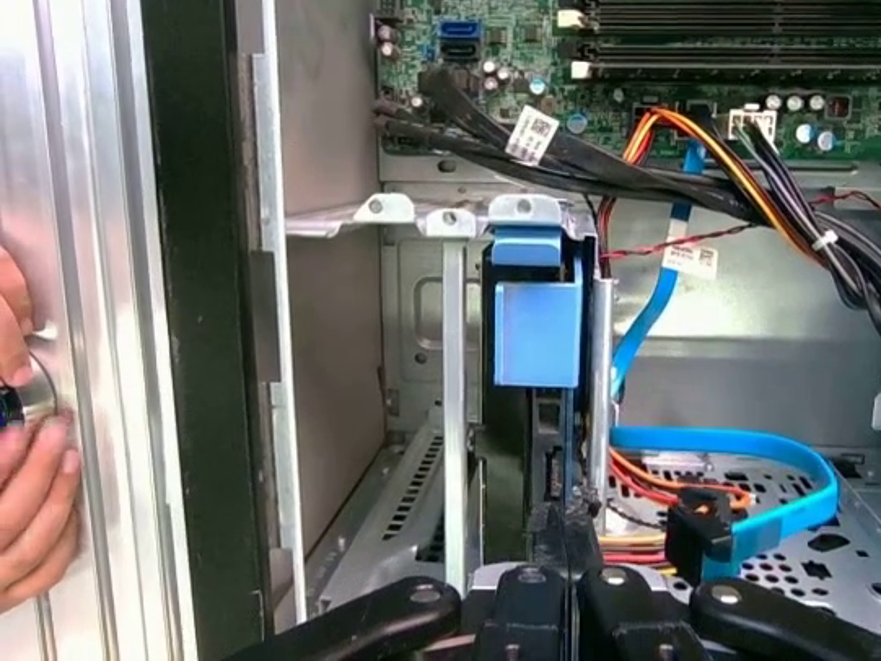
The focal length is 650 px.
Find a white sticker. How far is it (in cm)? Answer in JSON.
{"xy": [533, 131], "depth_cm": 21.8}
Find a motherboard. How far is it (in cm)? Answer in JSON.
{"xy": [790, 5], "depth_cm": 26.6}
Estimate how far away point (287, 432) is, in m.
0.159
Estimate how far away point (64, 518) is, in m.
0.346
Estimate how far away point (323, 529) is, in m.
0.229
